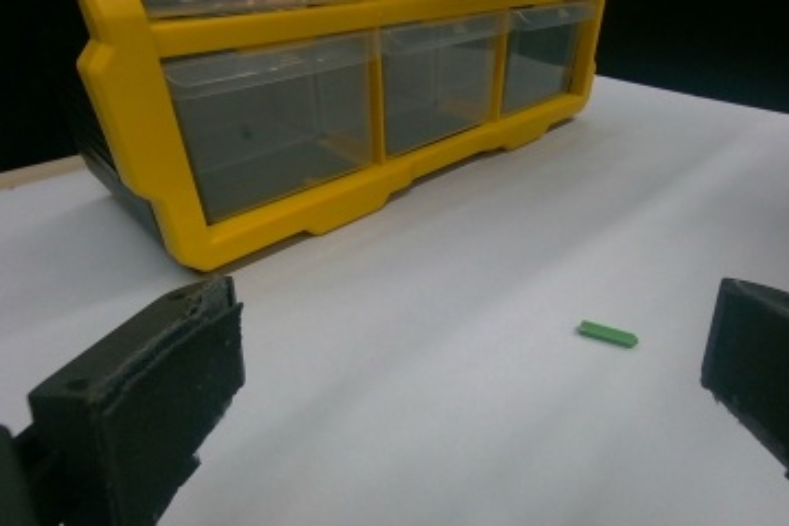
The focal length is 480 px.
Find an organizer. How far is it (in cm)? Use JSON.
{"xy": [279, 110], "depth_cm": 24.7}
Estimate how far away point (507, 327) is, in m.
0.228
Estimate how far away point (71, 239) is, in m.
0.278
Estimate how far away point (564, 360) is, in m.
0.211
